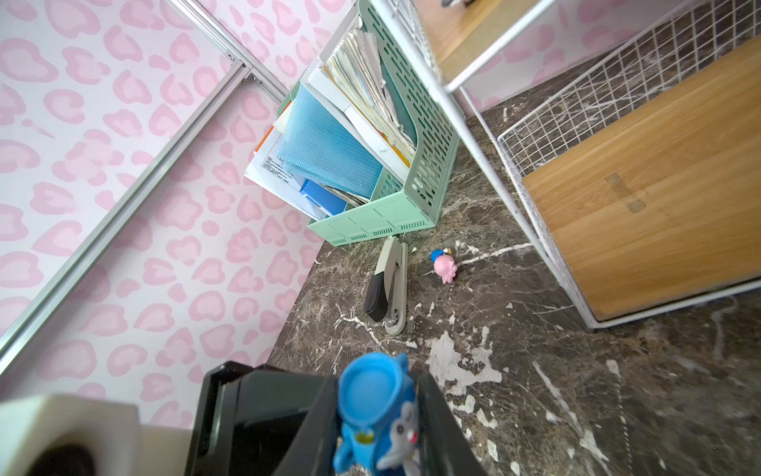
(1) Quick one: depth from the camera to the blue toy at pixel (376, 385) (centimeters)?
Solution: 9cm.
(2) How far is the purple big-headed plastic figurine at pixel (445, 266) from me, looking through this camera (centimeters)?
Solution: 36cm.
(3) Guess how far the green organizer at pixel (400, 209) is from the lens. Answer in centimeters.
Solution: 44cm.
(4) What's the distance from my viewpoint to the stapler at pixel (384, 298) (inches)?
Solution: 15in.
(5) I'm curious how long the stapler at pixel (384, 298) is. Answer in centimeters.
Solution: 14cm.
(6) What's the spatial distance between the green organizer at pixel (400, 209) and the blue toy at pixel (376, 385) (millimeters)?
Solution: 366mm.
